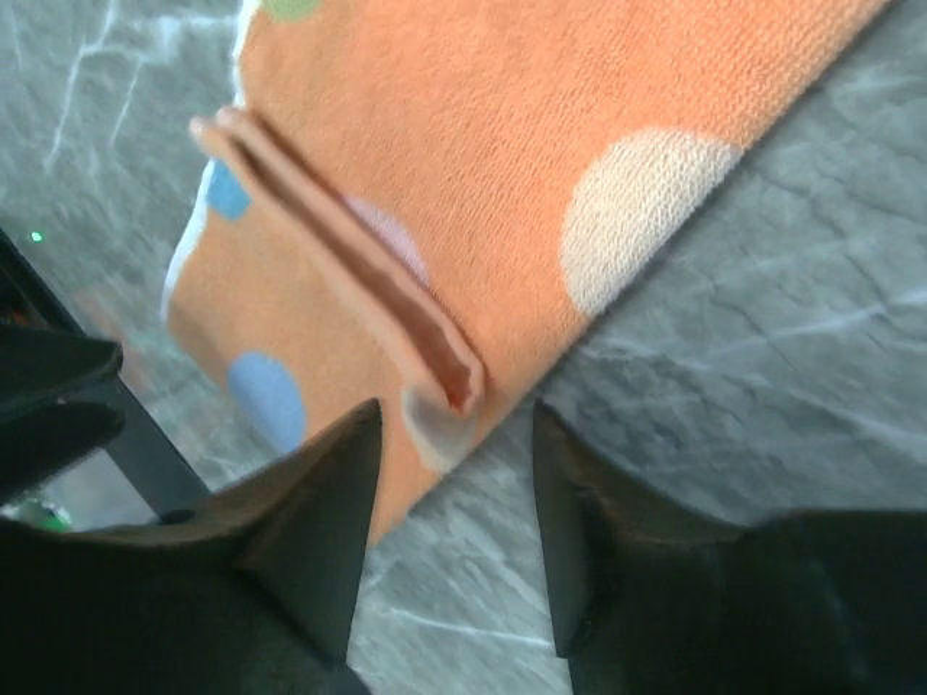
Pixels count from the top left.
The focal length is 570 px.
Give me the side offset to the orange terry towel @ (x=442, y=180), measured from the fingertips.
Answer:
left: 0.3 cm
How far ahead, along the approach direction, is the orange terry towel from the gripper fingers?
Answer:
3.7 cm
